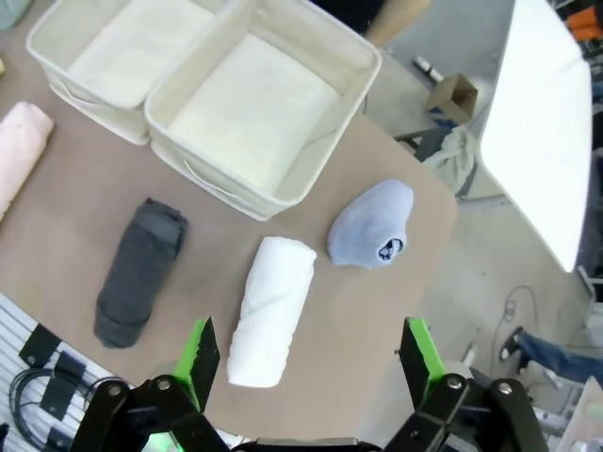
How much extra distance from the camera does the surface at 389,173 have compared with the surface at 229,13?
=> approximately 9.0 inches
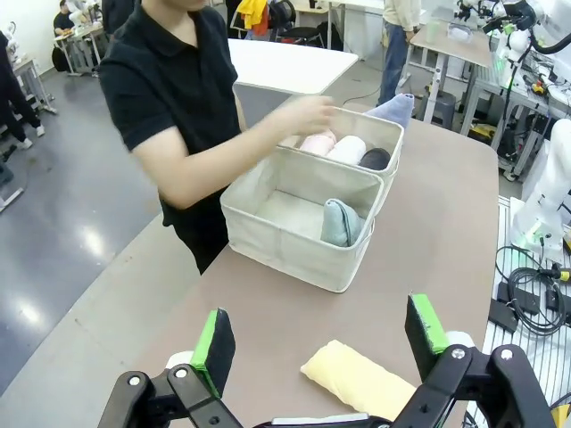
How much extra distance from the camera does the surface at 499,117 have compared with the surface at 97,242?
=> approximately 19.9 inches
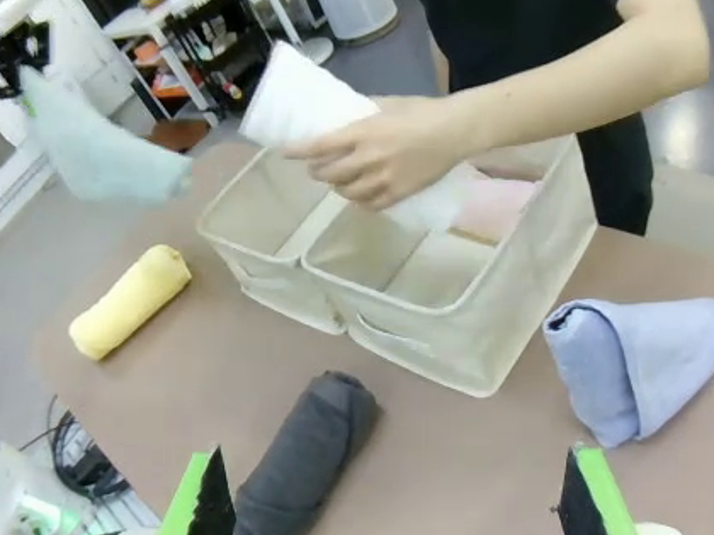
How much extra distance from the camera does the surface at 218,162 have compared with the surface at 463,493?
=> approximately 25.0 inches
